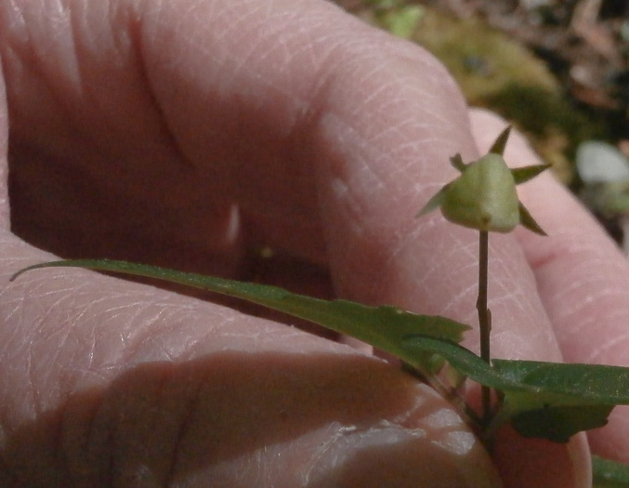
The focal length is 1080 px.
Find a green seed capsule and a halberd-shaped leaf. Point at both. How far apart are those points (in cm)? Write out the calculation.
Green seed capsule: pixel (487, 192), depth: about 9.9 cm
Halberd-shaped leaf: pixel (305, 308), depth: about 9.9 cm
Difference across the image: about 2.0 cm
Depth difference = 9.9 - 9.9 = 0.0 cm
Total distance = sqrt(difference across the image^2 + depth difference^2) = sqrt(2.0^2 + 0.0^2) = 2.0 cm
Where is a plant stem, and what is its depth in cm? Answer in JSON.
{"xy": [485, 318], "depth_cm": 10.5}
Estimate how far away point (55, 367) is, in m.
0.120
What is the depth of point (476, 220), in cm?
9.9
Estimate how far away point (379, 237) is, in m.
0.152
